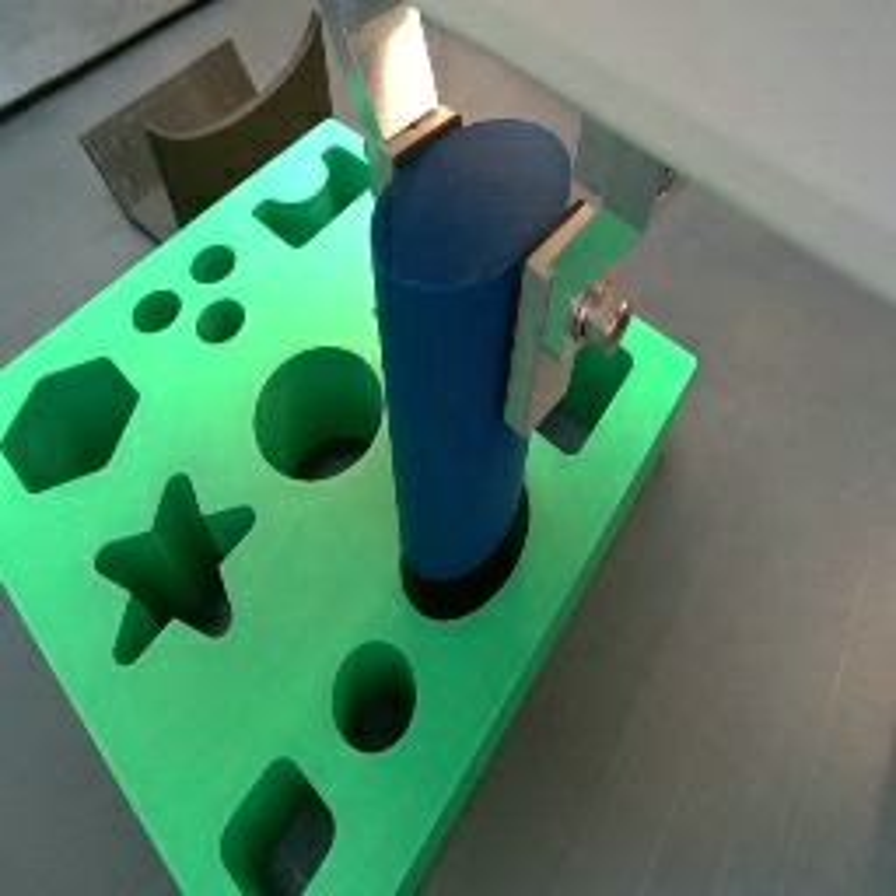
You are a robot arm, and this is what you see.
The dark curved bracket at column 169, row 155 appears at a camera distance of 11 inches.
